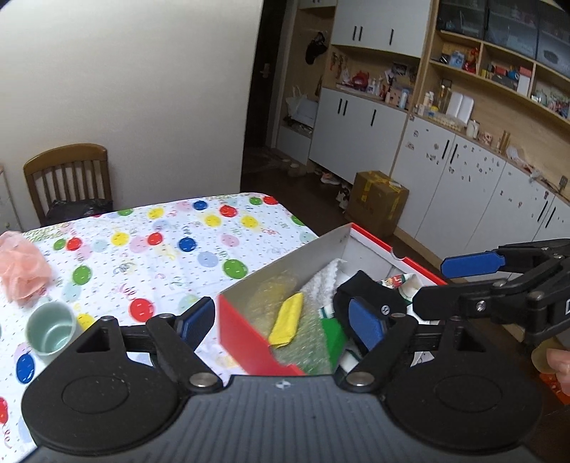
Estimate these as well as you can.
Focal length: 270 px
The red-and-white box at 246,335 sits 0.263 metres from the camera.
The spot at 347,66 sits 2.202 metres from the camera.
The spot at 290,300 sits 0.369 metres from the camera.
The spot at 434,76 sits 1.488 metres from the camera.
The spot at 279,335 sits 0.322 metres from the camera.
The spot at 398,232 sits 1.958 metres from the camera.
